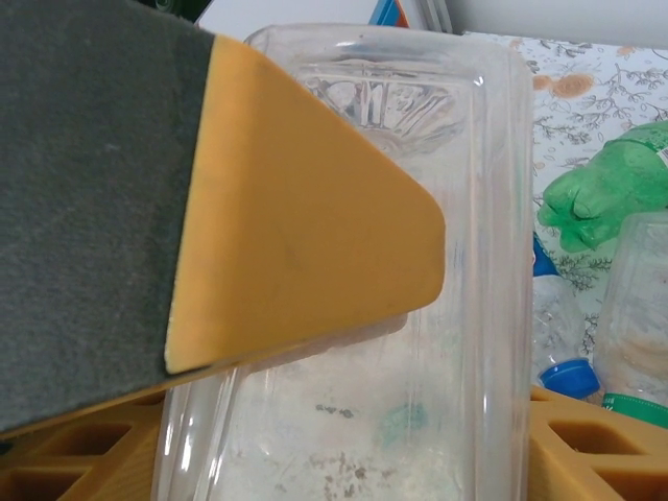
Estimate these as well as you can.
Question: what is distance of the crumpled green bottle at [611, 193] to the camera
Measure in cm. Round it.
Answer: 28

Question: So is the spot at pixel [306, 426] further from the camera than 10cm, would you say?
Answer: no

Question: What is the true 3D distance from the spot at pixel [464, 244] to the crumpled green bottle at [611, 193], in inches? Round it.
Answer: 11

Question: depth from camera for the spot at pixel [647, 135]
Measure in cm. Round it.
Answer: 29

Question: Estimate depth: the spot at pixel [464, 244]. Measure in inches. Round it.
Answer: 3

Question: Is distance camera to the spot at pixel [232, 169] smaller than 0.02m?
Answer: no

